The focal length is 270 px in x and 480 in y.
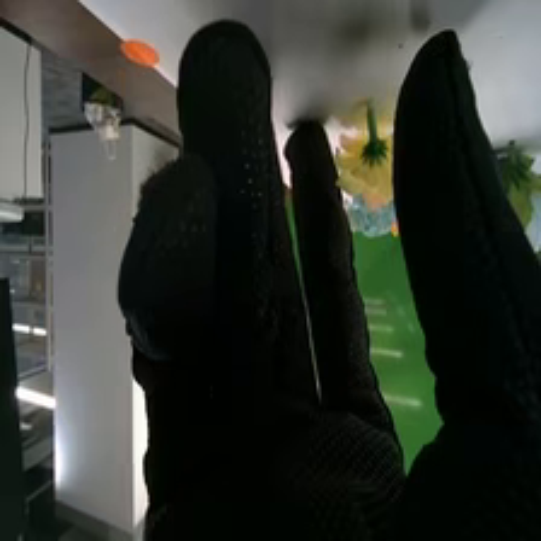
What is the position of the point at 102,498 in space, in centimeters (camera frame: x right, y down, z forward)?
(-177.0, 134.5, 280.7)

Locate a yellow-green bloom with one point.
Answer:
[520, 175]

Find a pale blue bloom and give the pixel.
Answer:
(373,218)

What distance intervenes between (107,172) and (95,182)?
0.506ft

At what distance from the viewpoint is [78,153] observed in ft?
9.23

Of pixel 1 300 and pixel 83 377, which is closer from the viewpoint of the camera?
pixel 1 300

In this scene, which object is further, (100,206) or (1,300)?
(100,206)

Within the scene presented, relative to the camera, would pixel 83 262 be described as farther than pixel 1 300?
Yes

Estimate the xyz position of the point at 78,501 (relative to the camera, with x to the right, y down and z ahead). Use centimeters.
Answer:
(-206.0, 138.6, 286.1)

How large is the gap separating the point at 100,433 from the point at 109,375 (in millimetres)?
367

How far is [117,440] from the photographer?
2.77 meters

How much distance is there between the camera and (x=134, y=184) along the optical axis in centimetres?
271.7

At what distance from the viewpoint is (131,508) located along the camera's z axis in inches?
108.15

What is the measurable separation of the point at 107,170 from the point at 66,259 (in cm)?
72.6

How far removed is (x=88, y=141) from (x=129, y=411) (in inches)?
63.77

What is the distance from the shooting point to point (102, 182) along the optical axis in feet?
9.06

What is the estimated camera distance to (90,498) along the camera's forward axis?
111.49 inches

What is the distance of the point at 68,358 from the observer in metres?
2.87

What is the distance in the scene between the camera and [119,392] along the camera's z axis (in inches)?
108.79
